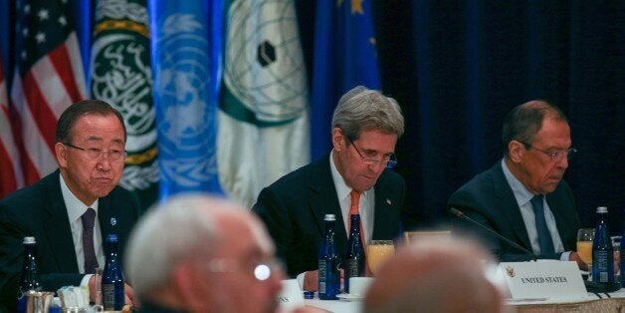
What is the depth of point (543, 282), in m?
8.266
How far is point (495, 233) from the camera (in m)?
9.508
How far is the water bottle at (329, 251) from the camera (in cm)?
817.2
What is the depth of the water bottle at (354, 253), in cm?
867.2
